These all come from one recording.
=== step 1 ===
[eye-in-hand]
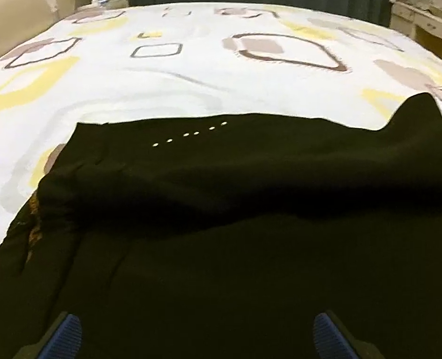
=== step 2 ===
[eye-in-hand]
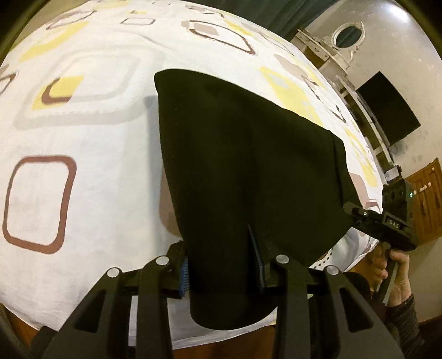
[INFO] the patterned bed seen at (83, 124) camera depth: 0.130 m
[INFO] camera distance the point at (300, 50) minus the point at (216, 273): 1.724 m
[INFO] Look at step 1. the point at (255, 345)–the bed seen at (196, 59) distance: 0.491 m
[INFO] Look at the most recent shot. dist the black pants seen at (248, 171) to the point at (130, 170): 0.106 m
